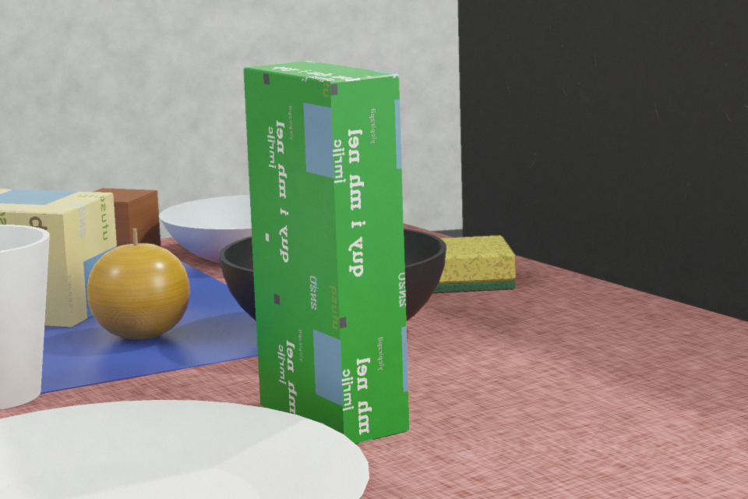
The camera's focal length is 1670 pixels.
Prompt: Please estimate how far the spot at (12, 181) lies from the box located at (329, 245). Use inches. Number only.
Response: 144.1

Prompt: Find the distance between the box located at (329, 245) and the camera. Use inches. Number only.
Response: 31.6

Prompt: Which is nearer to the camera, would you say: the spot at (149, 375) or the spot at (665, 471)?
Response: spot at (665, 471)

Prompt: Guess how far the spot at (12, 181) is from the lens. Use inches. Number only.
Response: 170.9

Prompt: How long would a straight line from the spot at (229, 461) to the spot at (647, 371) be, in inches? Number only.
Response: 10.3

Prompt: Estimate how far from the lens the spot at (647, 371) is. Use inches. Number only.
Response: 36.4

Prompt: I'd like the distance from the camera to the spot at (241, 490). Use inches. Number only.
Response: 29.8

